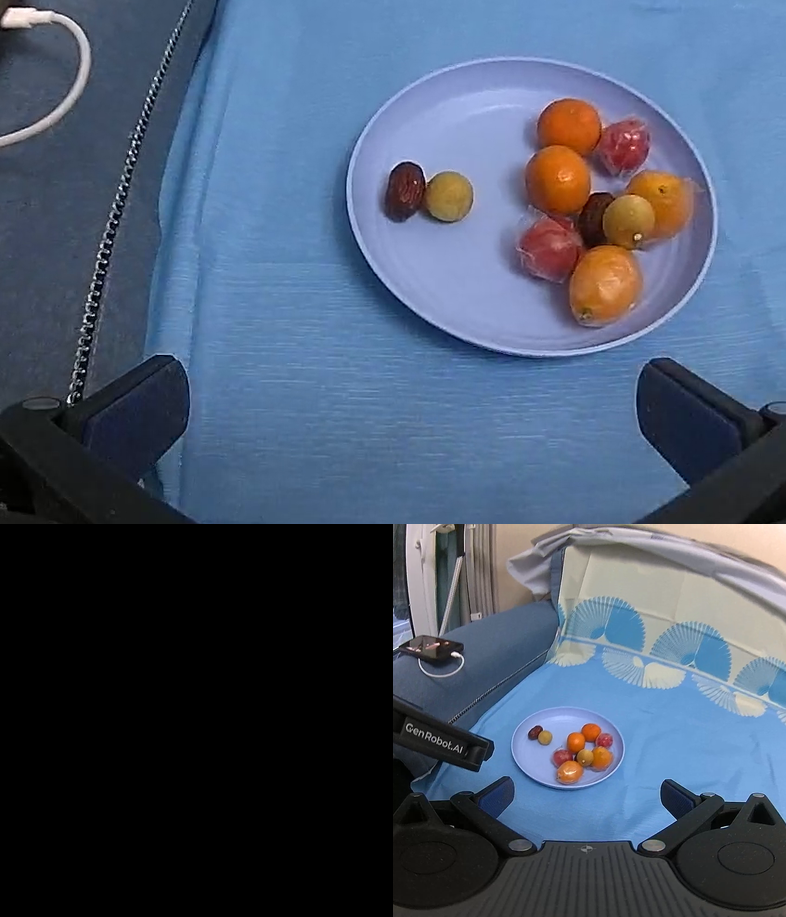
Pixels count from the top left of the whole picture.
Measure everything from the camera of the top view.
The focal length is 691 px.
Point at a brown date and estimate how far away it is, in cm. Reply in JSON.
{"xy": [404, 189], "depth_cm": 35.9}
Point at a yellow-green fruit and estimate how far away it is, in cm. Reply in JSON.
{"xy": [448, 196], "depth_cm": 35.8}
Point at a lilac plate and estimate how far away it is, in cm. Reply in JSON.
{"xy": [439, 263], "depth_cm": 35.0}
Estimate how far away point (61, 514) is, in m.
0.07
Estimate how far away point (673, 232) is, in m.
0.34
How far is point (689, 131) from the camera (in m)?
0.41
